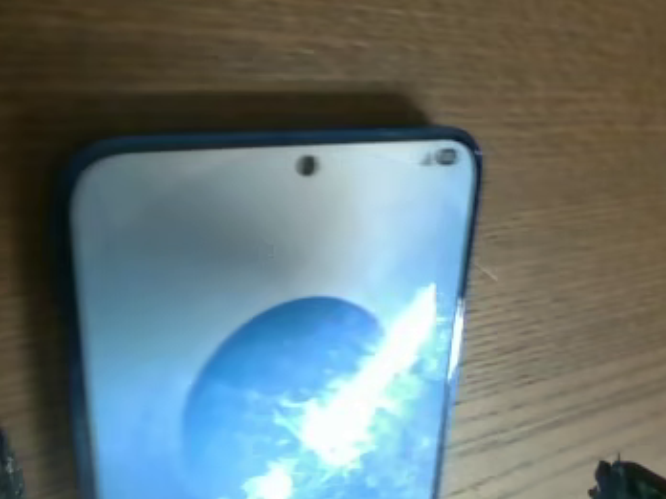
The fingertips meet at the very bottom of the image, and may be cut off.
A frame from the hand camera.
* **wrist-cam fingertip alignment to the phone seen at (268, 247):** Left: 0.6 cm / up: 3.2 cm.
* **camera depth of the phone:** 9.8 cm.
